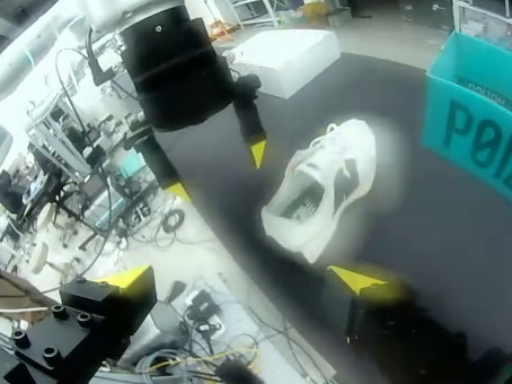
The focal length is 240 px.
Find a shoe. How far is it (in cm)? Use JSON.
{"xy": [325, 188], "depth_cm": 31.5}
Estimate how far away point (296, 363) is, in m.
0.748
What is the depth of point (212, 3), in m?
3.963
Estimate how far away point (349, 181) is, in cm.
34.2
